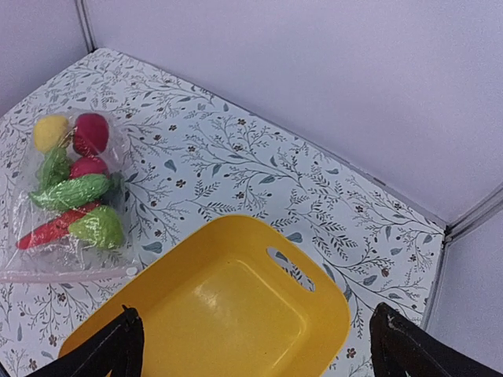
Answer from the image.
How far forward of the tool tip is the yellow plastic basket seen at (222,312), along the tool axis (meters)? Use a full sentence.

The axial distance from the jaws to the yellow plastic basket seen at (222,312) is 0.178 m.

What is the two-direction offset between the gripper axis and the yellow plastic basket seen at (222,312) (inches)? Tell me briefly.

Go 1.7 in to the left and 8.7 in down.

